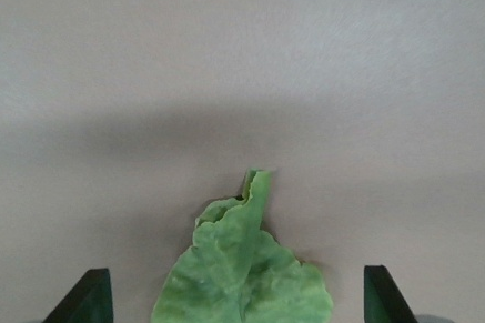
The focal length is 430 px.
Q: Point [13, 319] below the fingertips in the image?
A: Yes
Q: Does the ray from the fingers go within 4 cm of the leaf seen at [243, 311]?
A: No
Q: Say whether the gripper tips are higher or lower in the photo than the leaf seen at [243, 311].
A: Higher
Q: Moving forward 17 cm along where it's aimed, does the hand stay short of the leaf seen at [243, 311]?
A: No
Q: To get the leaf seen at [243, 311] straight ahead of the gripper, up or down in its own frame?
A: Down
